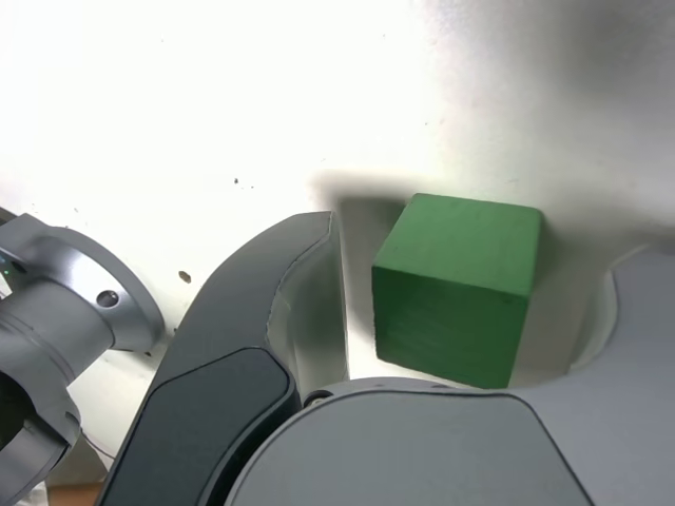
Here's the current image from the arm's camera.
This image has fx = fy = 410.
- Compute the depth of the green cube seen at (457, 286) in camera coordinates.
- 10.3 cm
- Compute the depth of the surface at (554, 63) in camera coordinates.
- 9.9 cm
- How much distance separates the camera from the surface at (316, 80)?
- 12.7 cm
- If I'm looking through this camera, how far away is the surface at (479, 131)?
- 11.6 cm
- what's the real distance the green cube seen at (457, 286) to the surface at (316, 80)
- 7.6 cm
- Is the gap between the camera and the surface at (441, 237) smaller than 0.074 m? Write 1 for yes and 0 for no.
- 0
